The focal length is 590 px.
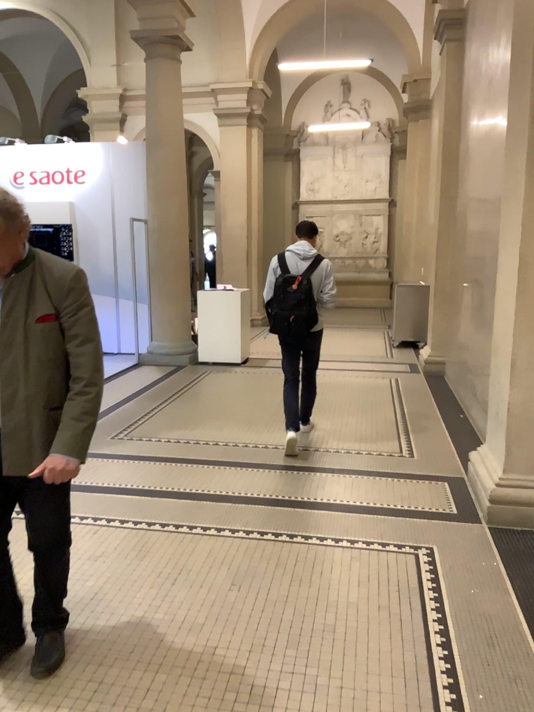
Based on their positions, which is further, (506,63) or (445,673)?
(506,63)

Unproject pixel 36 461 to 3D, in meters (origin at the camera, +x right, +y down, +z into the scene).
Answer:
(-0.76, 0.35, 1.95)

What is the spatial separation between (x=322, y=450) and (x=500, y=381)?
152 cm

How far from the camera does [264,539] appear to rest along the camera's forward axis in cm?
316

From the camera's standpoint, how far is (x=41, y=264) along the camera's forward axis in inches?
78.6

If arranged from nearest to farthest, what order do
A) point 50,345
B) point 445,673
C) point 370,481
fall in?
point 50,345, point 445,673, point 370,481

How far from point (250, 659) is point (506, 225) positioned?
2.69 meters

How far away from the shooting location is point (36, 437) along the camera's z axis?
193 centimetres

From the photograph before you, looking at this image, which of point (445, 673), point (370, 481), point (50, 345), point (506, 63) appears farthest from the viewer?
point (370, 481)

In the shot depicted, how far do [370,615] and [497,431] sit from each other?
1541 millimetres

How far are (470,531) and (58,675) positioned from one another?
2172 millimetres

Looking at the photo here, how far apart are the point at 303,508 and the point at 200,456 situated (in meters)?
1.15

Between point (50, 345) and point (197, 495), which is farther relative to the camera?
point (197, 495)

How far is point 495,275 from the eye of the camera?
363cm

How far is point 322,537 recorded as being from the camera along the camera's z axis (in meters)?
3.19

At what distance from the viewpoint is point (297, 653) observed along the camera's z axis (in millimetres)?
2256

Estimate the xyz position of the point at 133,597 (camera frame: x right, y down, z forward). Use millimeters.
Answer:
(-592, 1073, 2613)

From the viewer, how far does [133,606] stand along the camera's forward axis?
8.38ft

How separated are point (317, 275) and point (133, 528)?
2.26m

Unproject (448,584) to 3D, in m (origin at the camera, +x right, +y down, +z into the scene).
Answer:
(0.82, 1.06, 2.73)

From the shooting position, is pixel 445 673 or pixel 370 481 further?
pixel 370 481

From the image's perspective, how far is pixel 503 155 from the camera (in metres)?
3.52

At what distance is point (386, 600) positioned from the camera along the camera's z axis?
8.54ft
